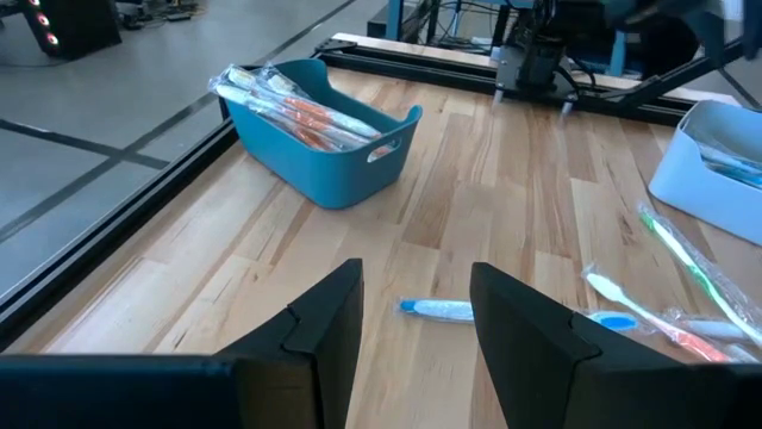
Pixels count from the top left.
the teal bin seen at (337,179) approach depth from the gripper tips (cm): 25.3
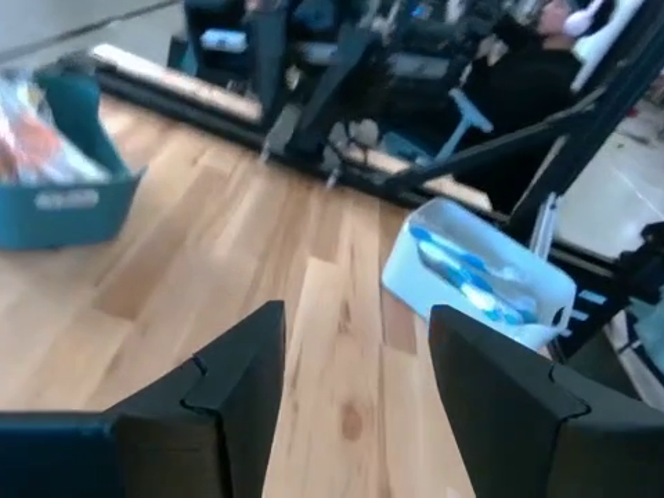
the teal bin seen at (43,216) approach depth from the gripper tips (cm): 26.2
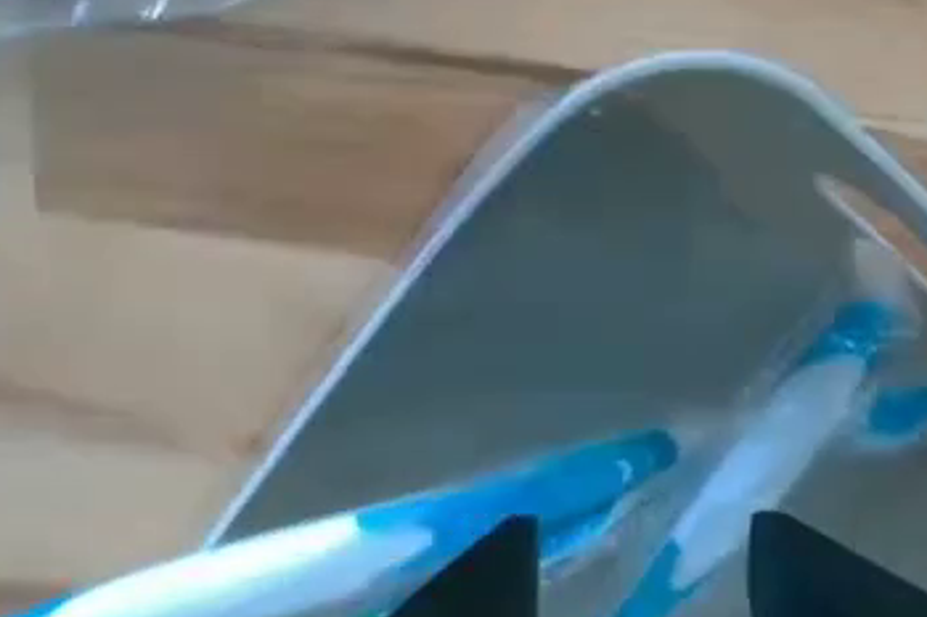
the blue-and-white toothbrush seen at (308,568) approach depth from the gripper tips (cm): 2.6
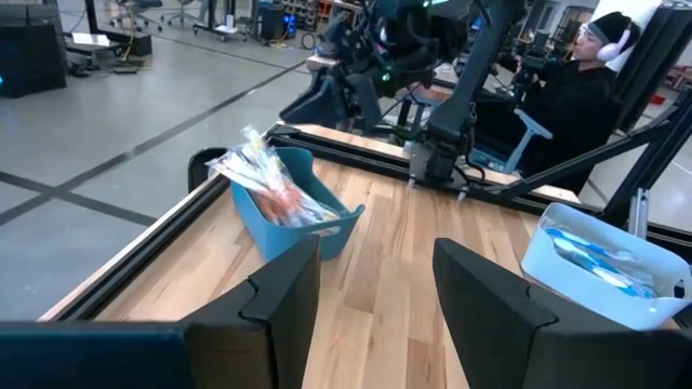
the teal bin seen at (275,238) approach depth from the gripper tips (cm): 28.4
